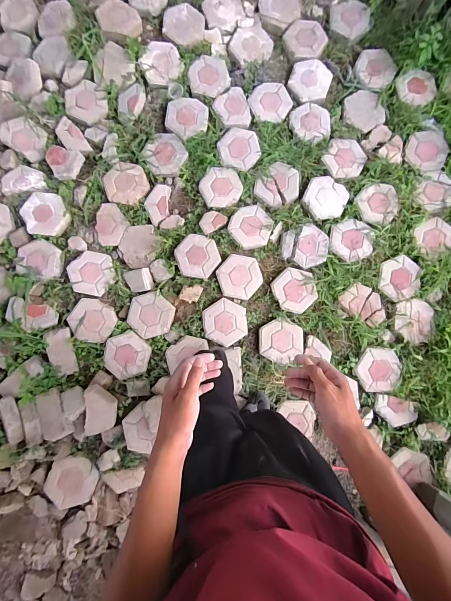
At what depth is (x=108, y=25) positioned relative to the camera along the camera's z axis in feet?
4.868

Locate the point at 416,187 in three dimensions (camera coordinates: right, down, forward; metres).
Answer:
(0.884, -0.521, 1.397)

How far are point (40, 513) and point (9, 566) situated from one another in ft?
0.809

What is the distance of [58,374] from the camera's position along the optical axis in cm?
133.7

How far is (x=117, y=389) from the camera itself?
1.380 m

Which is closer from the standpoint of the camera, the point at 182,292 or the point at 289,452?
the point at 289,452

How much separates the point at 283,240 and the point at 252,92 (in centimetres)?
75.5

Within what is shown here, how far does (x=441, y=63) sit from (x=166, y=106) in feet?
4.277

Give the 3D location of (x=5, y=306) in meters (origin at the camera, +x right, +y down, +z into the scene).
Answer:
(-0.965, 0.026, 1.326)

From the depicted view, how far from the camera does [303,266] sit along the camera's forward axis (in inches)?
55.78

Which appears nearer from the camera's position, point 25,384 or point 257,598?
point 257,598

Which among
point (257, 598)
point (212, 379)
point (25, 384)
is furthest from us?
point (25, 384)

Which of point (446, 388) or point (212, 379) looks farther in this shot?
point (446, 388)

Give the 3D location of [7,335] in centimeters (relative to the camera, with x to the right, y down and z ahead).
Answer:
(-95.6, 15.4, 132.3)

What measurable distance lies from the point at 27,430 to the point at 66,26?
1934mm

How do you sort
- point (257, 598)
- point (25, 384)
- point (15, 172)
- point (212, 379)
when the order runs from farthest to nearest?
point (15, 172) → point (25, 384) → point (212, 379) → point (257, 598)

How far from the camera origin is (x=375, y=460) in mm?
395

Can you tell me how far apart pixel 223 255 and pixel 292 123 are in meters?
0.732

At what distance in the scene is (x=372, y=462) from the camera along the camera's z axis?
1.295 feet

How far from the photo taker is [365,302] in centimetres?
139.4

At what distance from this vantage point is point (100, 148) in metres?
1.471

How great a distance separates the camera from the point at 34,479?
4.273 ft

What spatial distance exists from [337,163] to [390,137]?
277mm
